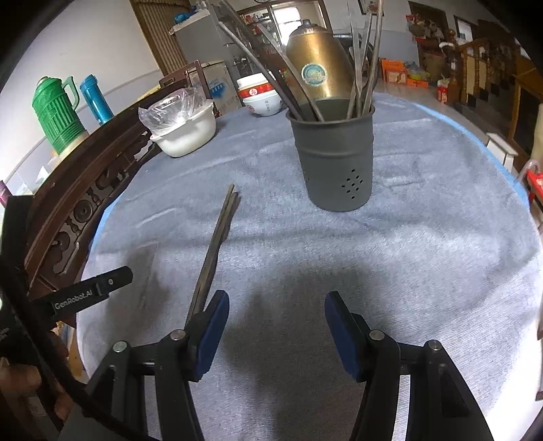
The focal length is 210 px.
**Looking at this photo, what's the depth of the point at (248, 371) in cm?**
13.3 centimeters.

**Tell me the distance between the camera and the grey perforated utensil holder at (334, 156). I need it in cm.**
15.3 centimeters.

**What depth would a depth sensor at the camera report for the point at (182, 179) in cm?**
35.4 centimeters.

**How far is the point at (120, 117) from me, looking through this camera in cm?**
40.6 centimeters.

